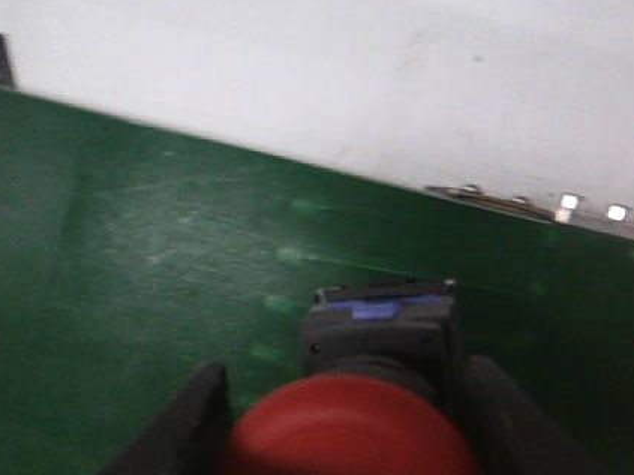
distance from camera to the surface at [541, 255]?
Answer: Close to 8.4 inches.
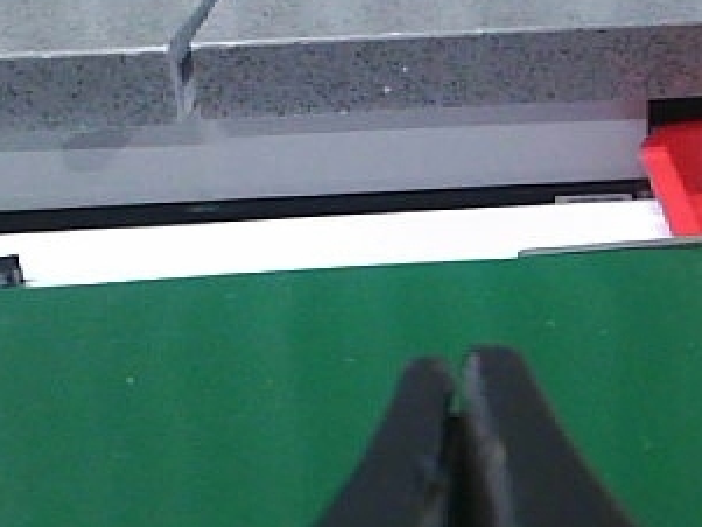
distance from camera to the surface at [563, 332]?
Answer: Close to 13.7 inches.
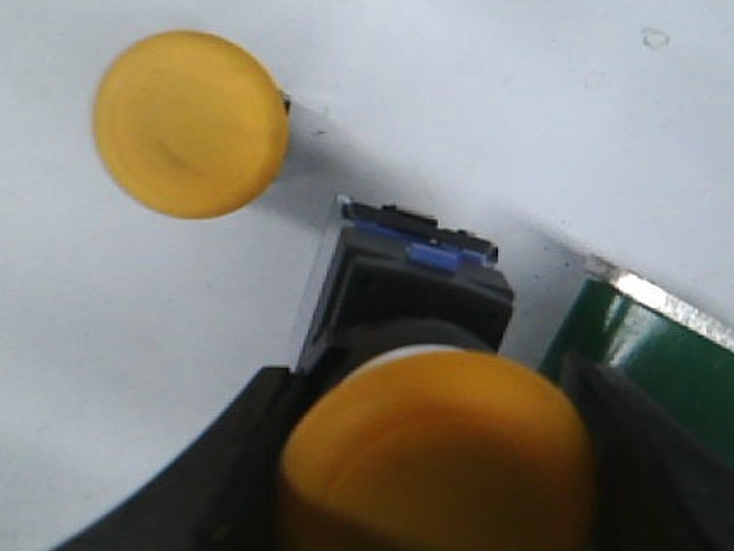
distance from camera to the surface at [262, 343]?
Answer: Close to 10.1 inches.
